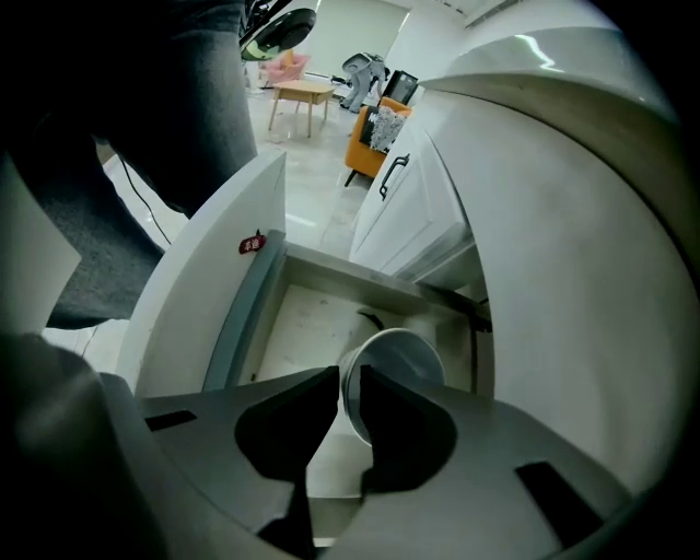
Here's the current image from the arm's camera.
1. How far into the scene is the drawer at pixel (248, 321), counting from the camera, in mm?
94
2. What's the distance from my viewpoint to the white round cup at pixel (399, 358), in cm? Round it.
12
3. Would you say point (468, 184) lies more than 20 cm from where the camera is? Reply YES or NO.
NO
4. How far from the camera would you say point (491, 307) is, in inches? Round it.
3
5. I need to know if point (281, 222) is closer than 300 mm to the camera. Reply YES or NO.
YES
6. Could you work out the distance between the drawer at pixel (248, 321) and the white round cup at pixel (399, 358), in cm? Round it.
11
